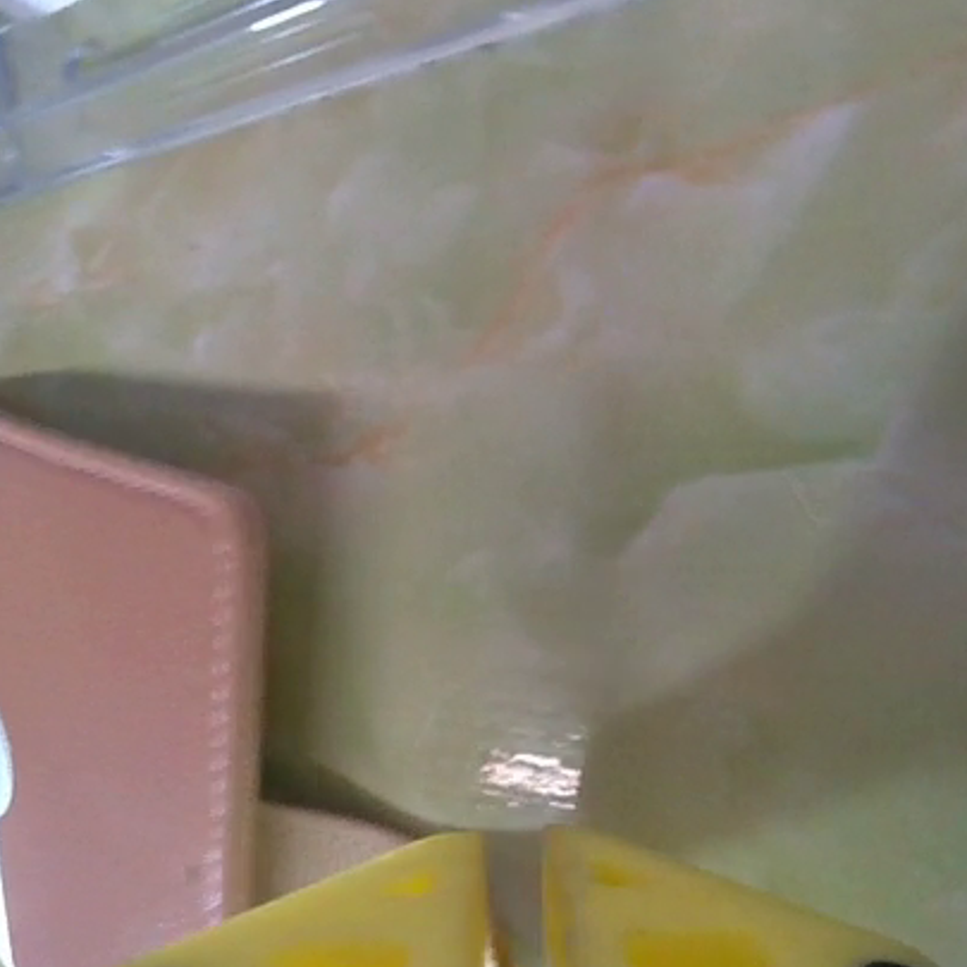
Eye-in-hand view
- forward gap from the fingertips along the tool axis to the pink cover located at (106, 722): 0.029m
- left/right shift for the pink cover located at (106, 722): 0.053m to the left
